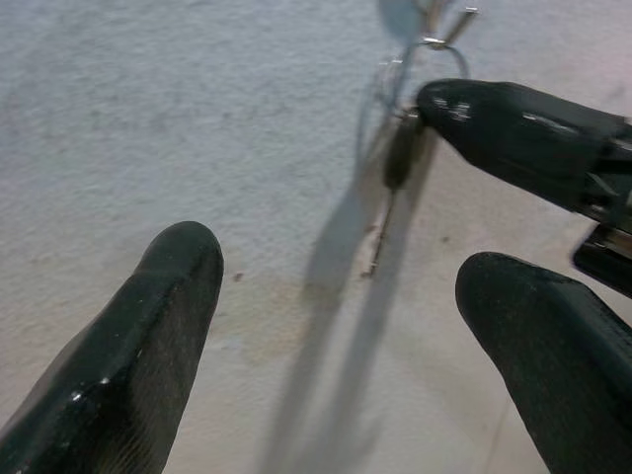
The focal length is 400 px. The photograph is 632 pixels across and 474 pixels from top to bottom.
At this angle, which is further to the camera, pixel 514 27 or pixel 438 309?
pixel 438 309

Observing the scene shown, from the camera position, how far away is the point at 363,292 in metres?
0.205

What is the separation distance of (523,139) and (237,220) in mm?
103

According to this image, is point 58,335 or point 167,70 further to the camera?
point 58,335

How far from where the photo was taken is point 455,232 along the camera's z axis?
213mm

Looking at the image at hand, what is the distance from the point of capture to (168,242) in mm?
86

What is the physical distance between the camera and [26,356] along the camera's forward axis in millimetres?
140

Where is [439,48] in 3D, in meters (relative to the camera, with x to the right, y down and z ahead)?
(0.048, -0.076, 0.157)

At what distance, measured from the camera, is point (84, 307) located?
0.467 feet

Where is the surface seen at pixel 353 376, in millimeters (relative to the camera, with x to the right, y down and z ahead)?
(20, 80, 237)

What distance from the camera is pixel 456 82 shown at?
149 mm

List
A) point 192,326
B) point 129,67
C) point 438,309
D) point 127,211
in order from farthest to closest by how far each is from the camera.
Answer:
1. point 438,309
2. point 127,211
3. point 129,67
4. point 192,326

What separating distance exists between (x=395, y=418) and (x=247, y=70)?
0.816ft

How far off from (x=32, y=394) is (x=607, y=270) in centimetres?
16.9

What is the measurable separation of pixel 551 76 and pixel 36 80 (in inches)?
8.13

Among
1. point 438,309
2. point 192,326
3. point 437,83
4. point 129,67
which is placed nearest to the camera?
point 192,326

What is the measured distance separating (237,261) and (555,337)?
0.388 ft

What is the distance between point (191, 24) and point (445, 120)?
9.4 cm

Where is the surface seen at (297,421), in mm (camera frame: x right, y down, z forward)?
(-12, 105, 233)

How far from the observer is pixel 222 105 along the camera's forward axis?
0.127 metres

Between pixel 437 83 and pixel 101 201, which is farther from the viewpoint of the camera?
pixel 437 83

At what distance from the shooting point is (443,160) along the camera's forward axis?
182mm

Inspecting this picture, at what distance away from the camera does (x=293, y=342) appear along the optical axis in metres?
0.200
